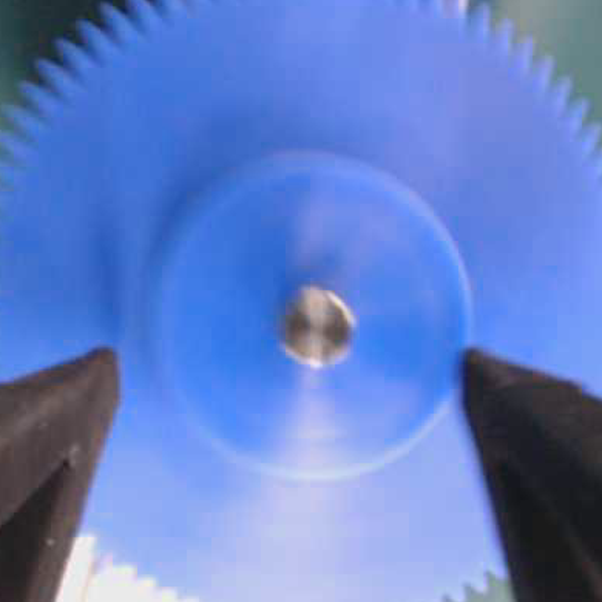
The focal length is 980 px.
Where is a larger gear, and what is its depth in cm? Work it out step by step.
Location: (267, 135)
Endpoints: (119, 557), (463, 15)
Size in the image = sqrt((463 - 119)^2 + (557 - 15)^2) = 642 px
Actual size: about 12.7 cm
Distance = focal length * actual size / size in the image = 980 * 12.7 / 642 = 19.4 cm
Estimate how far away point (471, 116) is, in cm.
19.2
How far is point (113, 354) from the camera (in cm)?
16.2
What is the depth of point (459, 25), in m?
0.192
